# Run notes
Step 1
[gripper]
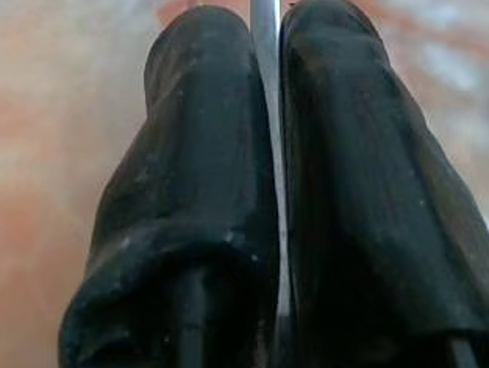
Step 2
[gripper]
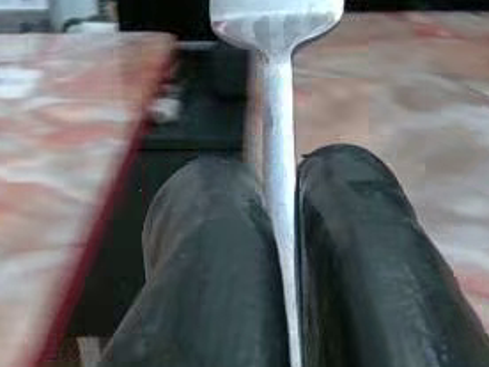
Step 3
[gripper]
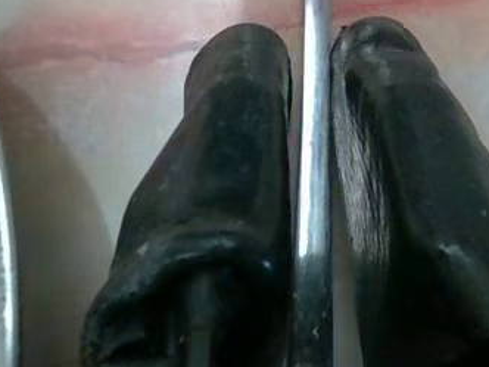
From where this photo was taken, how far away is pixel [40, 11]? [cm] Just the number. 10.8
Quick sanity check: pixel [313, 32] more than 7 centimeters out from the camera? yes
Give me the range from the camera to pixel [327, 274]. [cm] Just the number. 8.3
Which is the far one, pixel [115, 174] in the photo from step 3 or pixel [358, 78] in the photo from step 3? pixel [115, 174] in the photo from step 3
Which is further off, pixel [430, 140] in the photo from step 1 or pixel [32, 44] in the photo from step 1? pixel [32, 44] in the photo from step 1
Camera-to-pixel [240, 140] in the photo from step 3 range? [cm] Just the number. 6.7
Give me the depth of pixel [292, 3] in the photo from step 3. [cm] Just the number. 12.2
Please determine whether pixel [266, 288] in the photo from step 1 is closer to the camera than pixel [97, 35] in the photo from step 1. yes
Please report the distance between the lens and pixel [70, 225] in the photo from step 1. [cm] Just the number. 14.9
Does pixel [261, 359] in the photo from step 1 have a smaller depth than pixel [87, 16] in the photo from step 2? yes
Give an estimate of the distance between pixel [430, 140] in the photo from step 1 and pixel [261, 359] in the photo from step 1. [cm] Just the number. 3.1
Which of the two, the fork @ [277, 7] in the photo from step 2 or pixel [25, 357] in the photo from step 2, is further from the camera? pixel [25, 357] in the photo from step 2
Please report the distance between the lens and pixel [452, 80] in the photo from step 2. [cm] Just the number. 64.4
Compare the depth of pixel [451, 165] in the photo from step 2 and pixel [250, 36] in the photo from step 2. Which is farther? pixel [451, 165] in the photo from step 2
